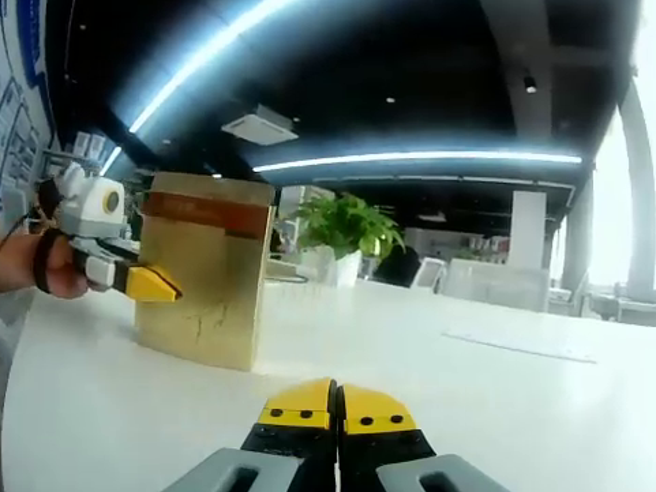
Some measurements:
Measured from the camera, the spot at pixel <272, 274> is 3.1 ft away.
Comparing how far the spot at pixel <139, 408> and the spot at pixel <322, 78> are from the camera, the nearer is the spot at pixel <139, 408>.
The range from the camera to the spot at pixel <452, 179> is 15.6 ft.
The estimated depth of the spot at pixel <165, 413> from the camera is 0.5 ft.
In this image, the spot at pixel <454, 145> is behind the spot at pixel <565, 82> by roughly 6.3 ft.
The estimated distance from the spot at pixel <322, 78> to the spot at pixel <565, 82> is 8.9 ft.
